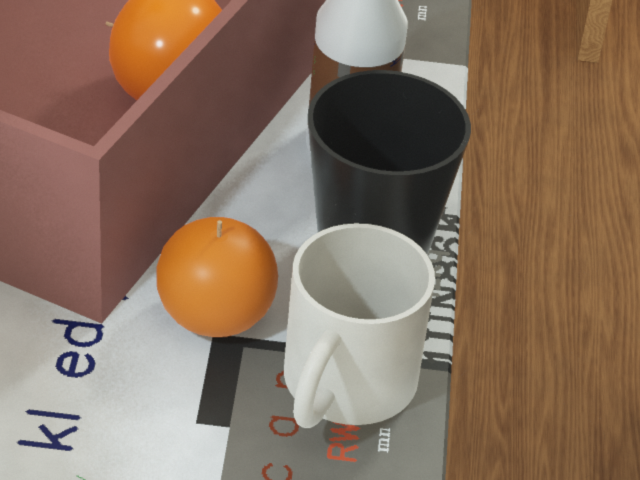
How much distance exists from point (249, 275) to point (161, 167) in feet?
0.279

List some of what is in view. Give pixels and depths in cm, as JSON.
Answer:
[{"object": "cup", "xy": [385, 139], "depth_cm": 102.5}]

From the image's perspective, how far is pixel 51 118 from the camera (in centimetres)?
109.8

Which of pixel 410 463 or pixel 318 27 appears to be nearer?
pixel 410 463

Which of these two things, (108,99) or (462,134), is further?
(108,99)

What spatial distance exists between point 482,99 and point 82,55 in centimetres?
154.8

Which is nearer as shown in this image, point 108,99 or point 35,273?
point 35,273

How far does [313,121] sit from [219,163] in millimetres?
107

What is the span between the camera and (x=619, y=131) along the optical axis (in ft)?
8.557

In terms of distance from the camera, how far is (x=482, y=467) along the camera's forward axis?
2123mm

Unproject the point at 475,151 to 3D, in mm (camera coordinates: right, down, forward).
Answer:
(225, -128, 2551)

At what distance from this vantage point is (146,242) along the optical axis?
0.996 m

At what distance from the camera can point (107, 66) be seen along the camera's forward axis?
1.140m

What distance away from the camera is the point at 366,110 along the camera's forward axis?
101.2cm

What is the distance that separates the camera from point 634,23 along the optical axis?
281.0cm

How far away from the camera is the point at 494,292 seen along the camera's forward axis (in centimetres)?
234.2

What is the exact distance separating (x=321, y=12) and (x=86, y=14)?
0.212 m

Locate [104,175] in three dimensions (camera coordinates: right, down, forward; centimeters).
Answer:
(-11.1, -3.3, 90.9)
